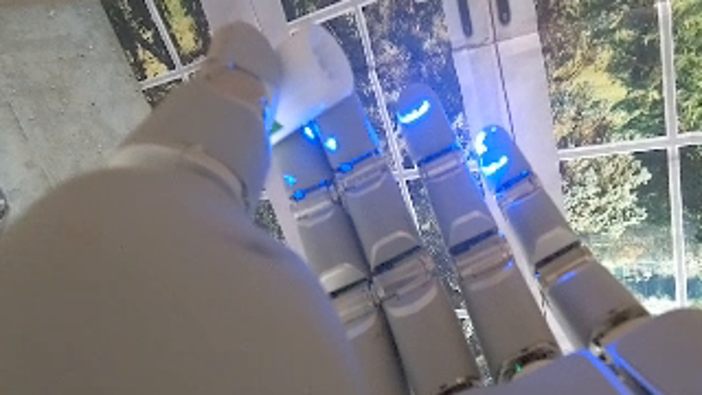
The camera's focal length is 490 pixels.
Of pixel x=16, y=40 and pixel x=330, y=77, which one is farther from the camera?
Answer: Pixel x=16, y=40.
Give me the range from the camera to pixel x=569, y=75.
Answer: 0.478 m.
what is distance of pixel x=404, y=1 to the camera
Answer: 0.569 m.
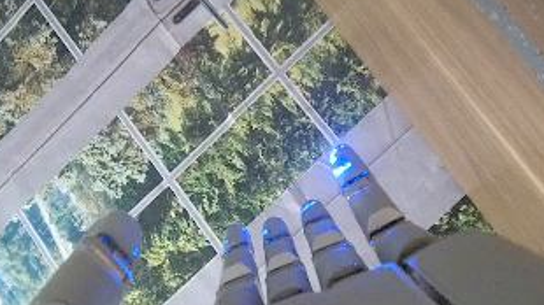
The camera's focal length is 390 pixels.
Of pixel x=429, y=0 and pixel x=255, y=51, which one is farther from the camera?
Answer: Pixel x=255, y=51.
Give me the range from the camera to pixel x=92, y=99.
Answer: 0.560 m.
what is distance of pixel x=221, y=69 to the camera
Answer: 0.535 m.
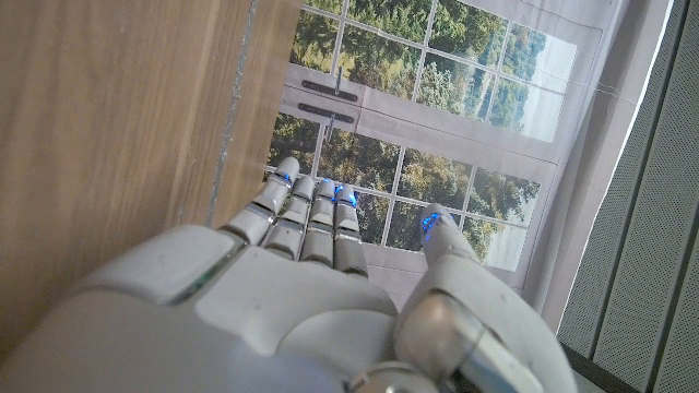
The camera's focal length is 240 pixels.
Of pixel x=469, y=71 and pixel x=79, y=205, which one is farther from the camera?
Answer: Pixel x=469, y=71.
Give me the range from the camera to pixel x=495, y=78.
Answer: 0.594 m.
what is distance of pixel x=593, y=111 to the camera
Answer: 0.635 m.
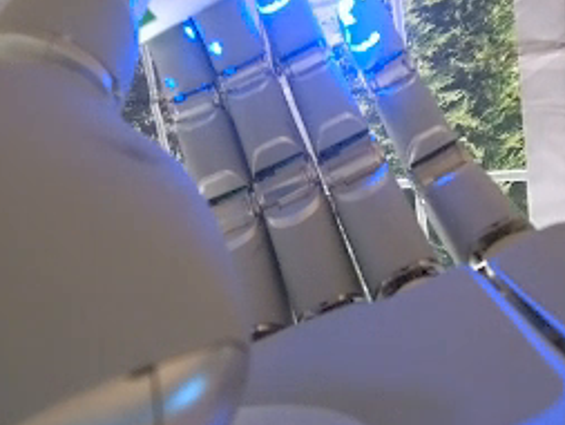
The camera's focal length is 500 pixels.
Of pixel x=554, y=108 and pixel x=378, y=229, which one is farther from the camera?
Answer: Pixel x=554, y=108.
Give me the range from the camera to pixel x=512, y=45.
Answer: 0.477 m.
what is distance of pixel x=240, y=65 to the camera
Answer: 0.136 m.
